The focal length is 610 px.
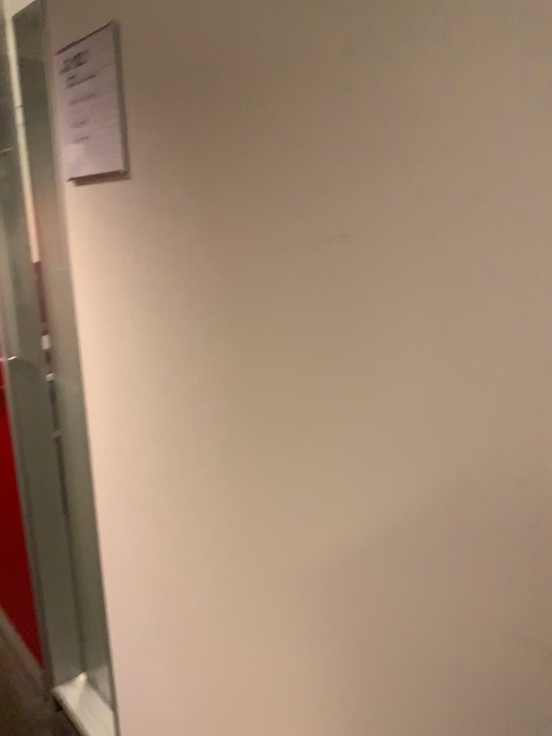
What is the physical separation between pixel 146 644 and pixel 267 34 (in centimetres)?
109

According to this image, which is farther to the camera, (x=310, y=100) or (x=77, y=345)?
(x=77, y=345)

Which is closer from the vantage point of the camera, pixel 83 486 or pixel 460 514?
pixel 460 514

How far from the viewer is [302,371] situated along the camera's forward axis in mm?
709

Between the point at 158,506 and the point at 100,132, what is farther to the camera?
the point at 158,506

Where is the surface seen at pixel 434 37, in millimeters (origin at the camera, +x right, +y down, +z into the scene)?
(133, -269, 513)

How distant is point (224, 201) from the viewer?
30.2 inches

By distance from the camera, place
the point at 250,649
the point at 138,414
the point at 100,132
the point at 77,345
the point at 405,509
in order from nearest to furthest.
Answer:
the point at 405,509 → the point at 250,649 → the point at 100,132 → the point at 138,414 → the point at 77,345

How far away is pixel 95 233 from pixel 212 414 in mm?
432

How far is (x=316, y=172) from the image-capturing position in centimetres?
64

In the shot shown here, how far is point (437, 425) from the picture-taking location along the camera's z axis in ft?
1.88

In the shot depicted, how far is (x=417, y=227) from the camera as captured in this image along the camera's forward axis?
0.56m

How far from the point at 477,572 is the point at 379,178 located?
378 millimetres

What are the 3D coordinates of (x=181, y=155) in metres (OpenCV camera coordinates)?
(-0.13, -0.28, 0.83)

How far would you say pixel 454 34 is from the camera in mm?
498

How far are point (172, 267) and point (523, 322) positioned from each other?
0.54 m

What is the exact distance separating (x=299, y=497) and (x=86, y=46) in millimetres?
786

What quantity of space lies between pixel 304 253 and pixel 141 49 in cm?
43

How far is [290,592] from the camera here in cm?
80

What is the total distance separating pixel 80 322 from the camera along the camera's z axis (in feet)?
3.90

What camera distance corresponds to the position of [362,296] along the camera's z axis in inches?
24.4

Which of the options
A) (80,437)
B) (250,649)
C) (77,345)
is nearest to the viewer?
(250,649)

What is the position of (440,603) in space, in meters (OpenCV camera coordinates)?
(0.16, 0.24, 0.61)
